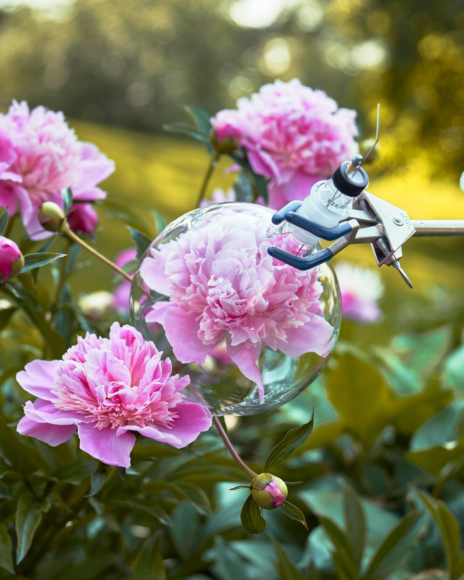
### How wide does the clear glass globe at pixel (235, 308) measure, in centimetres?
15 centimetres

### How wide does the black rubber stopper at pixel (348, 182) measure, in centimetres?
2 centimetres

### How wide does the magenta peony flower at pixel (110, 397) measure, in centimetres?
13 centimetres

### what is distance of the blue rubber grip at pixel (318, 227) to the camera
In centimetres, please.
54 centimetres

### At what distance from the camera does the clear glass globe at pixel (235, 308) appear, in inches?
22 inches

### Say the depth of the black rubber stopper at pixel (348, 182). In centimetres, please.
54 centimetres

